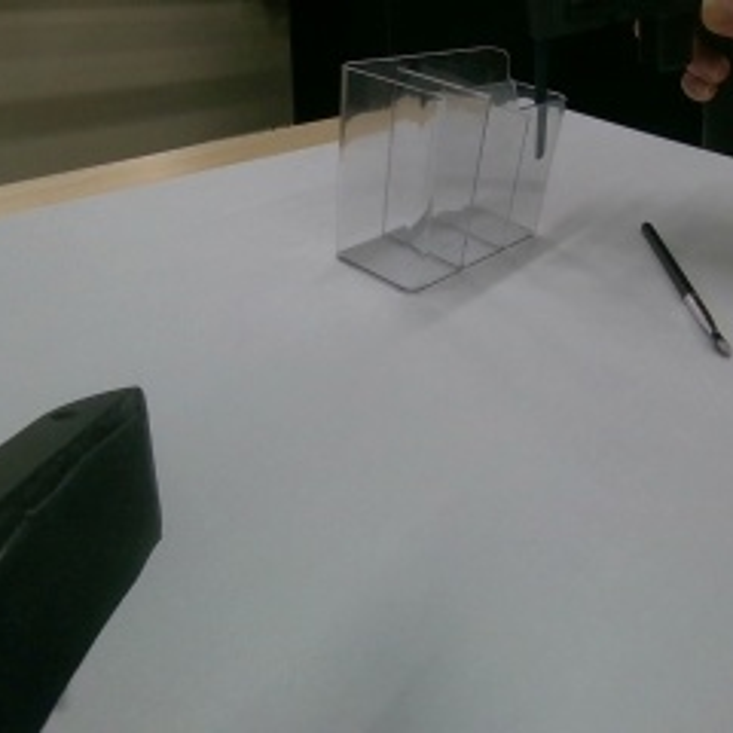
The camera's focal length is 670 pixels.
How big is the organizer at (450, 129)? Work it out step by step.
Real size ≈ 12.9 cm
Edge pixels: (444, 277), (454, 52)
Apparent size = √((454 - 444)² + (277 - 52)²) = 225 px
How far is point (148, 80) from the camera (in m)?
1.555
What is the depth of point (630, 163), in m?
0.567
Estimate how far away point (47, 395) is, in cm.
24.9
